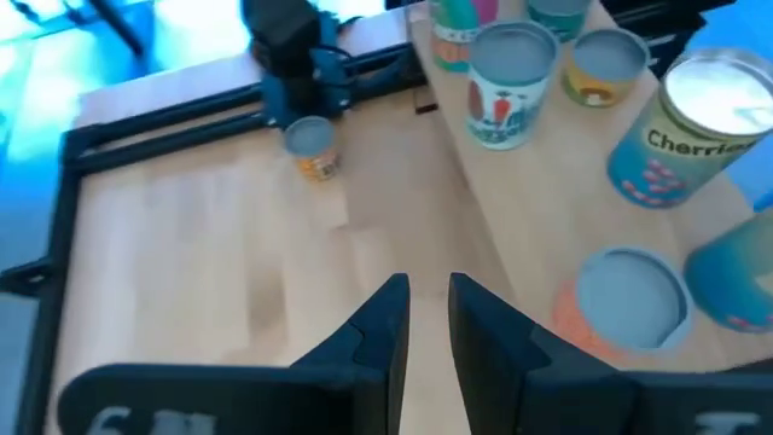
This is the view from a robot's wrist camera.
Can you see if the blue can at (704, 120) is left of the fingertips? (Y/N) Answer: N.
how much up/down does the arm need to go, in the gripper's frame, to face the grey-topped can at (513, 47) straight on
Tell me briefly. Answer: Approximately 7.9 centimetres up.
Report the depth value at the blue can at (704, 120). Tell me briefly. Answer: The camera is 22.8 centimetres from the blue can at (704, 120).
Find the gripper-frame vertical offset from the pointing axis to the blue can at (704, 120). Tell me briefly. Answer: The gripper should go 3.4 centimetres up.
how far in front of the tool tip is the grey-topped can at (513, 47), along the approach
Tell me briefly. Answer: 22.2 centimetres ahead.
